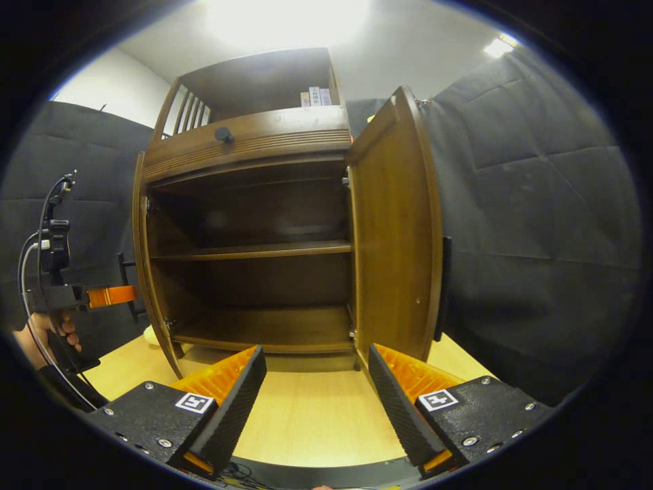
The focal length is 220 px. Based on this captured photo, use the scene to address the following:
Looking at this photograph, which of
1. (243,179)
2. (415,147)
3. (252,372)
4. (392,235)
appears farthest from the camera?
(243,179)

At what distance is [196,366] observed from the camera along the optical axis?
46.8 cm

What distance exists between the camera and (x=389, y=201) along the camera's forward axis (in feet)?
0.909

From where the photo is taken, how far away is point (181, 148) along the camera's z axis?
0.411 metres

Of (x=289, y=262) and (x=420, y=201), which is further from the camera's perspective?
(x=289, y=262)

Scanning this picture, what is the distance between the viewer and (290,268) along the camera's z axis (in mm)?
795

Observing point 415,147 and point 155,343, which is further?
point 155,343

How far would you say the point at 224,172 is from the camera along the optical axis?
17.09 inches

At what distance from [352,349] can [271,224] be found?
53.0 centimetres

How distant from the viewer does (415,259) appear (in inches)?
8.62

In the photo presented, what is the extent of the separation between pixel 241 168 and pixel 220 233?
406 mm

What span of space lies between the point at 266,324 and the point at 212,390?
0.596m

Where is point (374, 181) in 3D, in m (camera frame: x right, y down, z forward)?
(0.075, -0.112, 0.321)

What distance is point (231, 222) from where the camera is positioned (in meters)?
0.742

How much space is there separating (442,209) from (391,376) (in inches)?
38.79

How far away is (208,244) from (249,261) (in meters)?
0.182

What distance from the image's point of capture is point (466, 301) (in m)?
0.719

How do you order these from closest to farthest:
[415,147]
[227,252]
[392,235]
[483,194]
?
[415,147], [392,235], [227,252], [483,194]

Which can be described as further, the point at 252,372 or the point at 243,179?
the point at 243,179

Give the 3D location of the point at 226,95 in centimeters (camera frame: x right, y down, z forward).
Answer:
(-42.1, -74.2, 65.4)

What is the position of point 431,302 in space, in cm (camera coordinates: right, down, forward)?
(10.3, 6.2, 18.8)

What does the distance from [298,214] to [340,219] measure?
0.150 meters

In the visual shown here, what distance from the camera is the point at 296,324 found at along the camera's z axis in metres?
0.626
